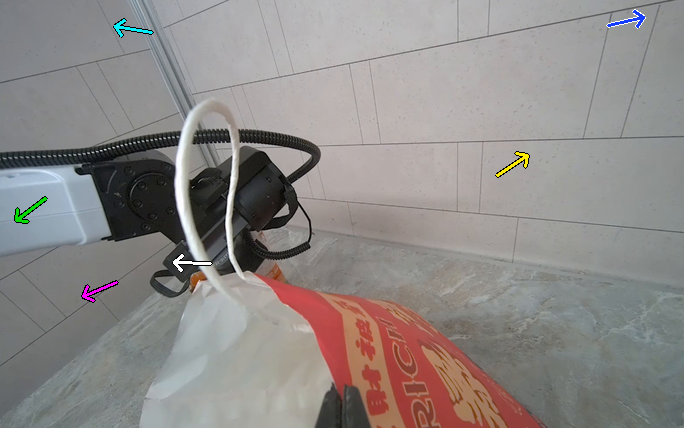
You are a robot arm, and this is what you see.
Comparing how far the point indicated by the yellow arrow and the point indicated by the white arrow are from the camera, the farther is the point indicated by the yellow arrow.
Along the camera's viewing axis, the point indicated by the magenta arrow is 64.1 centimeters out.
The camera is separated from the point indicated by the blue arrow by 33.1 centimeters.
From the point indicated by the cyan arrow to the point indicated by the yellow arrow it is 84.1 centimeters.
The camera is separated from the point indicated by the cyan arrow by 65.5 centimeters.
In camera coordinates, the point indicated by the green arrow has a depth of 21.6 centimeters.
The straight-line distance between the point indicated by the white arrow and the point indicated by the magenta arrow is 53.4 centimeters.
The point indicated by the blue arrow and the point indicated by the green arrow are 60.9 centimeters apart.
